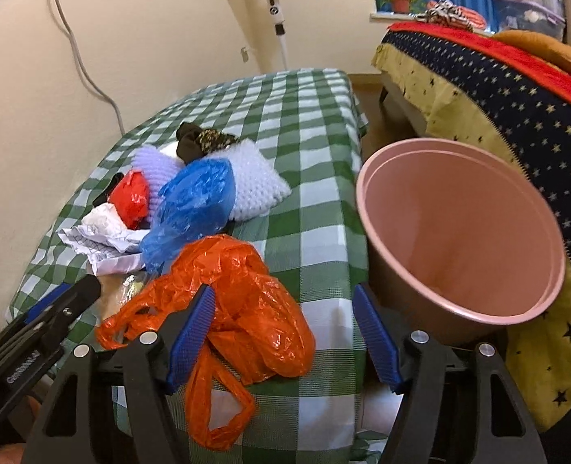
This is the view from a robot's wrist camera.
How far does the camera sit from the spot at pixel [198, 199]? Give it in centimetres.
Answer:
16 centimetres.
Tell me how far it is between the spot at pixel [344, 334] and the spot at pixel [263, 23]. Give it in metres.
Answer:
About 1.66 metres apart.
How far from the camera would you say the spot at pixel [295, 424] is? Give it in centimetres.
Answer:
Depth: 10 centimetres.
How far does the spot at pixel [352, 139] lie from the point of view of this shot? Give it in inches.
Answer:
The spot at pixel [352, 139] sits about 11 inches away.
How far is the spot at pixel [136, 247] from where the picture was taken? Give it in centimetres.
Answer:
About 17 centimetres from the camera.
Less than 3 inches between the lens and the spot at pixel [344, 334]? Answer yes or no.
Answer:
no
